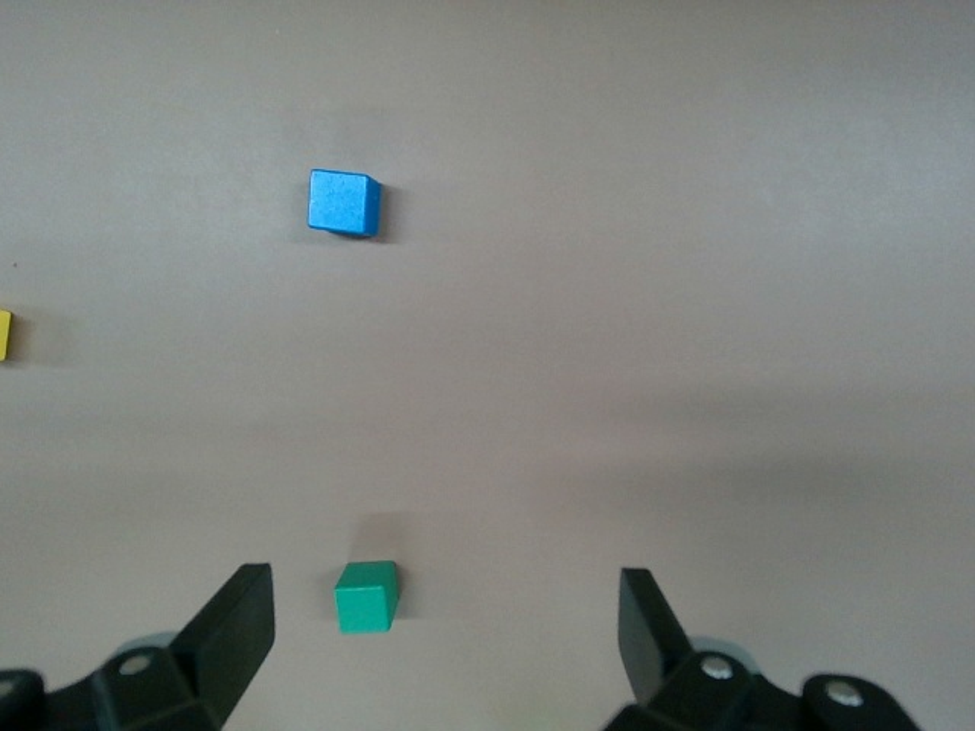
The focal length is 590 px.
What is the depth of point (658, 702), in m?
0.10
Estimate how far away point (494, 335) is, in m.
0.56
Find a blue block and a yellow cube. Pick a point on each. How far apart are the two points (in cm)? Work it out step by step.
Blue block: at (343, 198), depth ≈ 48.6 cm
Yellow cube: at (5, 316), depth ≈ 56.1 cm
Offset in the image plane ≈ 35.6 cm
Depth offset = 56.1 - 48.6 = 7.5 cm
Total distance = sqrt(offset in the image plane^2 + depth offset^2) = sqrt(35.6^2 + 7.5^2) = 36.4 cm
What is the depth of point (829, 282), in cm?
53.9
